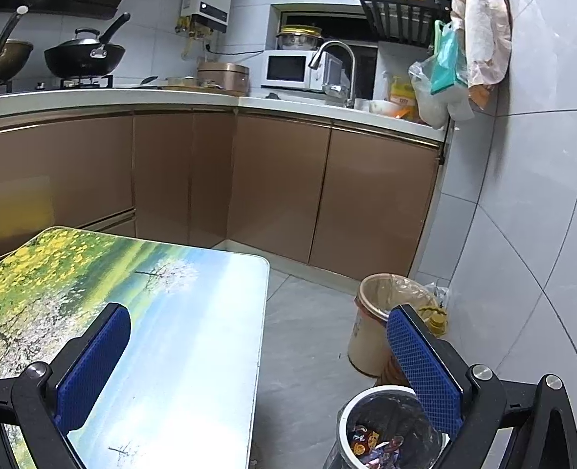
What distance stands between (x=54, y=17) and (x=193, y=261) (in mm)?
1206

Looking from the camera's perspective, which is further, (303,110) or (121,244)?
(303,110)

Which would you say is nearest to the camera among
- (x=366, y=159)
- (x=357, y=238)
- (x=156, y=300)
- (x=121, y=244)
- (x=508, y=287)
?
(x=156, y=300)

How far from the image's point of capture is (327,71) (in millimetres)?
1528

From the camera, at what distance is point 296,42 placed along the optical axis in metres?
1.583

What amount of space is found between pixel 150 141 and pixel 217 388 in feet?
2.661

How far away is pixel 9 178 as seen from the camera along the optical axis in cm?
45.6

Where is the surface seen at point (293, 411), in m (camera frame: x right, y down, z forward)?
(0.025, 0.516, 0.772)

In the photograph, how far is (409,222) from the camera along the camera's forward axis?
45.77 inches

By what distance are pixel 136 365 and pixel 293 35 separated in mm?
1876

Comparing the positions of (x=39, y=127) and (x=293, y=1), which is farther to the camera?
(x=293, y=1)

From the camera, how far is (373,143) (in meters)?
1.112

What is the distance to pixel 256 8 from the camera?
1556mm

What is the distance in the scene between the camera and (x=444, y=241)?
969 millimetres

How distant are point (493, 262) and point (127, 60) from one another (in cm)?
171.9

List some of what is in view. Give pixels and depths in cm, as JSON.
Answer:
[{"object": "tabletop", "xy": [175, 376], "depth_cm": 33.2}, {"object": "white-rimmed bin", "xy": [343, 420], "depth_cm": 49.9}, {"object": "floor", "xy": [302, 351], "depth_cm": 100.9}, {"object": "beige lined pail", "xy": [375, 327], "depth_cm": 85.3}]

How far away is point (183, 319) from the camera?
0.434m

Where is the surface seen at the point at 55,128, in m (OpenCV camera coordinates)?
(-0.560, -0.254, 0.534)
